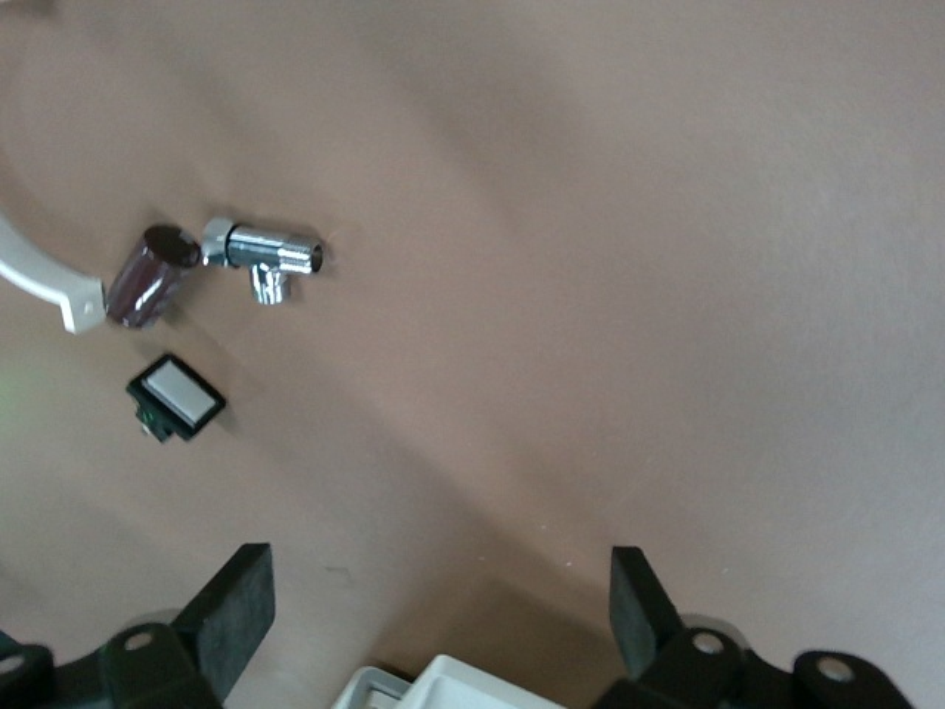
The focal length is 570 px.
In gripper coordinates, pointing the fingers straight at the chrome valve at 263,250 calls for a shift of 10 centimeters to the left and 11 centimeters up.
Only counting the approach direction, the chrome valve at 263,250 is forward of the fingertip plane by 13 centimeters.
